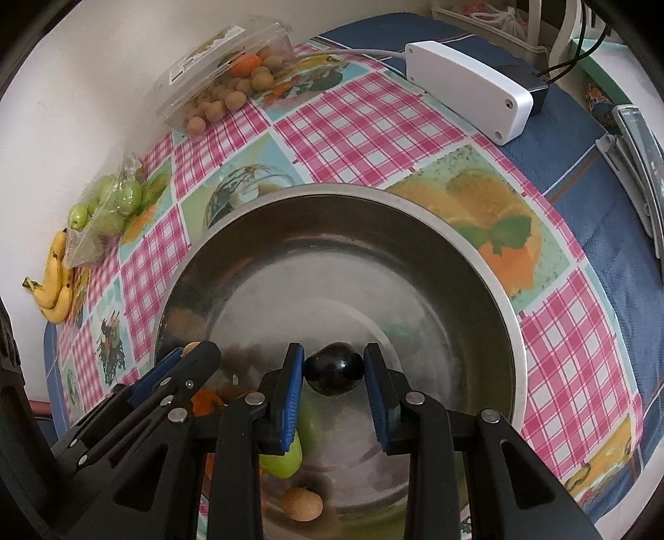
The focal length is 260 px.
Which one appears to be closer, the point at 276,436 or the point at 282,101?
the point at 276,436

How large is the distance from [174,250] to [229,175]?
8.6 centimetres

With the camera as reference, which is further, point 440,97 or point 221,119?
point 221,119

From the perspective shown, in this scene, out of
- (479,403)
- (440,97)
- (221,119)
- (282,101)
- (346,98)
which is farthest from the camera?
(221,119)

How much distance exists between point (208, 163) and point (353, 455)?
277mm

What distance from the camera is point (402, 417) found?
7.3 cm

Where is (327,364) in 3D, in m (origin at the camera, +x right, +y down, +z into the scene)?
(-0.001, 0.034, 0.106)

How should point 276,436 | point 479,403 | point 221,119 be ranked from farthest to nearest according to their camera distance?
1. point 221,119
2. point 479,403
3. point 276,436

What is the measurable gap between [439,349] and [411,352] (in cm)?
1.6

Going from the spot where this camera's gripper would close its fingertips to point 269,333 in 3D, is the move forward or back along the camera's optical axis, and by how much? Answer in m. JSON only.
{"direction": "forward", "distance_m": 0.029}

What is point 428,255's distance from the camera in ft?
0.397

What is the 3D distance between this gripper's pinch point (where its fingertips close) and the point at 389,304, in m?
0.042

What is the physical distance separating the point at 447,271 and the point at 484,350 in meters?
0.043

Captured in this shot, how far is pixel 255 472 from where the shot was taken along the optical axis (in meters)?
0.049

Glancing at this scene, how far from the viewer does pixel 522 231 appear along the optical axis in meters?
0.125

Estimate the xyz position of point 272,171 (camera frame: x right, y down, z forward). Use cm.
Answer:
(-4.7, -9.2, 18.7)

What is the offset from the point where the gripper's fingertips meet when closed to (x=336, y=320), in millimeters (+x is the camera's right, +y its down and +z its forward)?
(2, -16, 19)

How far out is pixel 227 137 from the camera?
0.709ft

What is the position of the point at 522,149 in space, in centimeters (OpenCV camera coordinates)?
(14.7, -10.4, 13.3)

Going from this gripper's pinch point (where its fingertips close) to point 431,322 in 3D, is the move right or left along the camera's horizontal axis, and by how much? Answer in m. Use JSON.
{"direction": "right", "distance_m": 0.053}

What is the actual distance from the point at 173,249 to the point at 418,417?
233 millimetres

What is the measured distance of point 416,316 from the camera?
0.133 m

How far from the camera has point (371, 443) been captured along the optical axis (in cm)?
12.6

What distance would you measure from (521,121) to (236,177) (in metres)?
0.235

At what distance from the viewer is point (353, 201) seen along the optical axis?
0.422ft

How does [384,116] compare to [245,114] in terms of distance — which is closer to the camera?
[384,116]

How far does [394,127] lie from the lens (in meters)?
0.166
